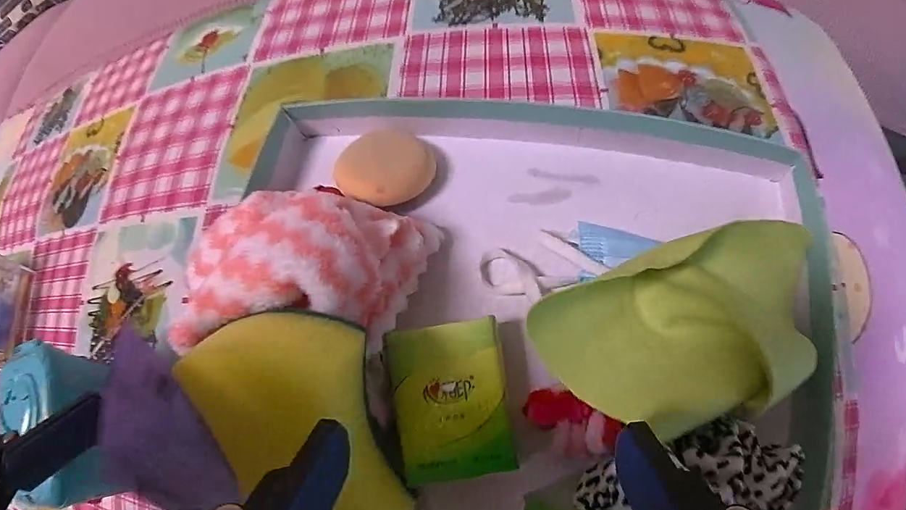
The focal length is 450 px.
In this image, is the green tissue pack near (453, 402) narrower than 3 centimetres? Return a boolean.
false
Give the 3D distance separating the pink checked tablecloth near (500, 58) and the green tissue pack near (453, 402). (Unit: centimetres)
About 20.7 centimetres.
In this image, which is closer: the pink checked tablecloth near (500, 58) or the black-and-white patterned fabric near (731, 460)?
the black-and-white patterned fabric
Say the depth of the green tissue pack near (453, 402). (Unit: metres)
Approximately 0.171 metres.
